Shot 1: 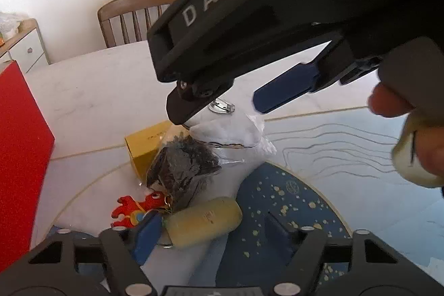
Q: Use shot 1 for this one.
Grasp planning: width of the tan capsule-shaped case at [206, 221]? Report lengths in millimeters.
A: I'd estimate 25 mm.
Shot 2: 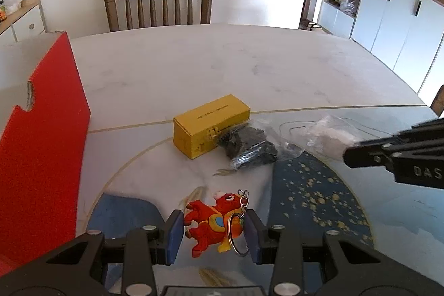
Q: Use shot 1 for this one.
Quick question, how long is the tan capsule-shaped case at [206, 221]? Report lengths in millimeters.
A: 51 mm end to end.
